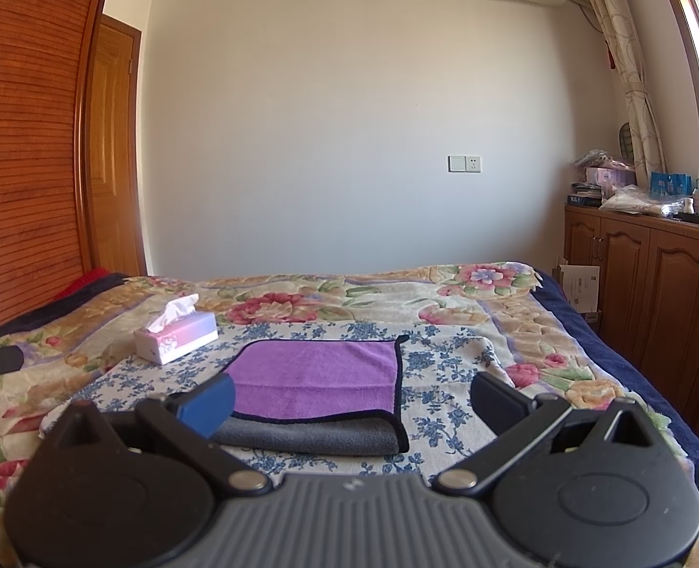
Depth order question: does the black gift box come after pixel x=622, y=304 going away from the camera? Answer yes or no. Black gift box not visible.
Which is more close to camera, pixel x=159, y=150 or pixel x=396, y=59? pixel x=396, y=59
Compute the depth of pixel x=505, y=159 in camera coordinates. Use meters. 1.61
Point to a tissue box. x=176, y=337
